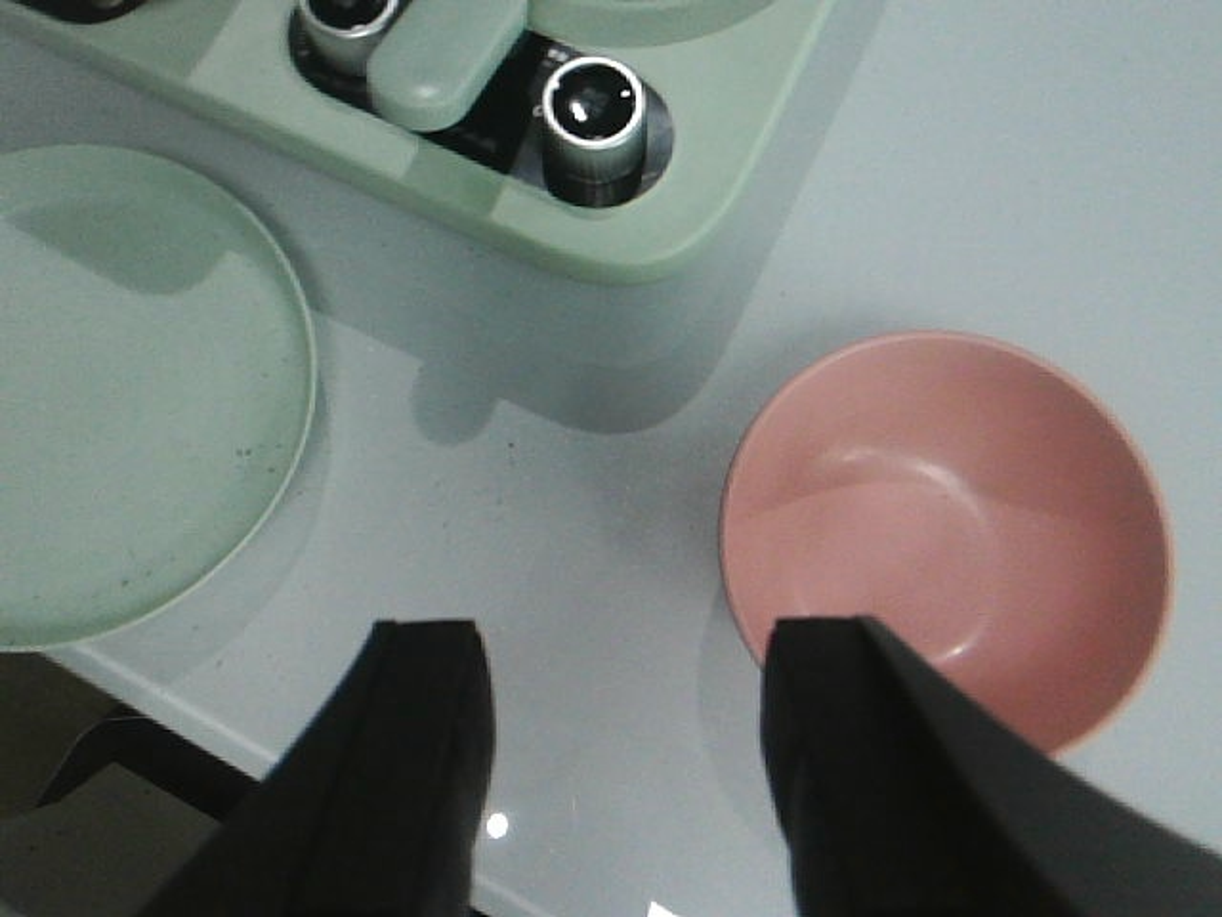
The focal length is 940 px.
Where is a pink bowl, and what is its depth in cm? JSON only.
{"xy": [930, 482], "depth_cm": 33.2}
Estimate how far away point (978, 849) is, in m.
0.075
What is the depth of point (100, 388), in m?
0.351
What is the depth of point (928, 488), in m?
0.332
